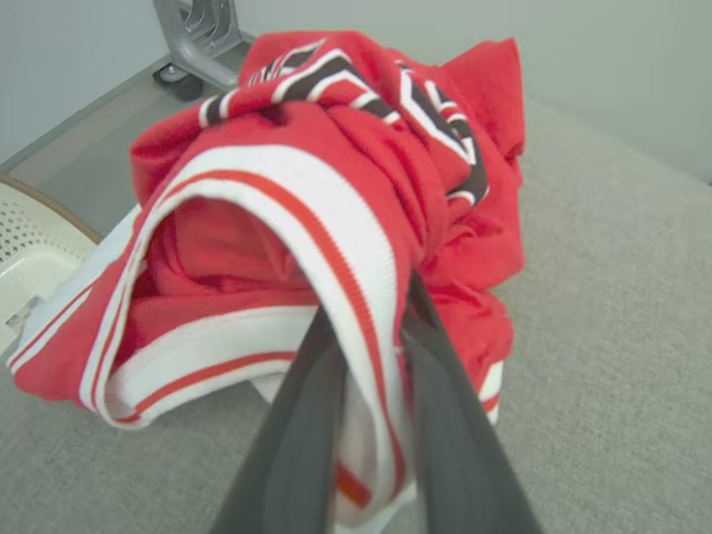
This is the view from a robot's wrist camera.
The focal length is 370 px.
Prompt: Find the distance between the spot at <628, 167> and the camera. I need it in cm.
Response: 27.9

Prompt: Need the camera-distance difference: the spot at <689, 357> minus the spot at <110, 463>. I need it in cm.
Response: 4.0

Prompt: Tell me the distance from the viewpoint to the spot at <595, 396>. I need it in cm.
Response: 18.2

